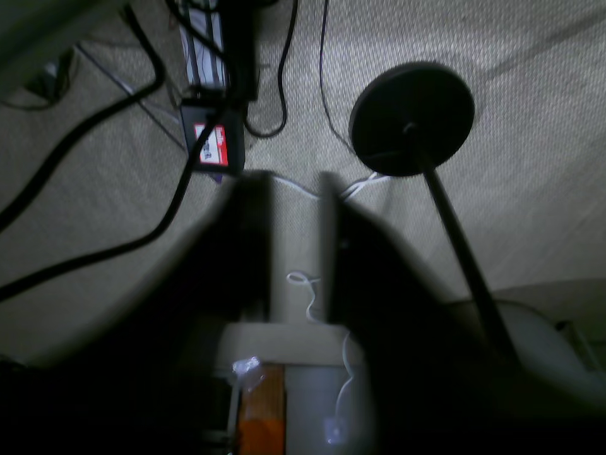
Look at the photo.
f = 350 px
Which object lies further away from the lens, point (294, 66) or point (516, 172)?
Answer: Point (516, 172).
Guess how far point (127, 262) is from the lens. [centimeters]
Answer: 85.3 cm.
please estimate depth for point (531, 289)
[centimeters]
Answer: 93.6 cm.
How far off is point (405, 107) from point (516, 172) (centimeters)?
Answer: 27.6 cm.
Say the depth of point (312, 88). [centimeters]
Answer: 57.1 cm.
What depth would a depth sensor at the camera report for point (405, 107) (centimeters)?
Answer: 58.7 cm.
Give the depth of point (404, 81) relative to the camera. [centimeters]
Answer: 55.9 cm.
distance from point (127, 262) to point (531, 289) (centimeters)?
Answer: 105.3 cm.
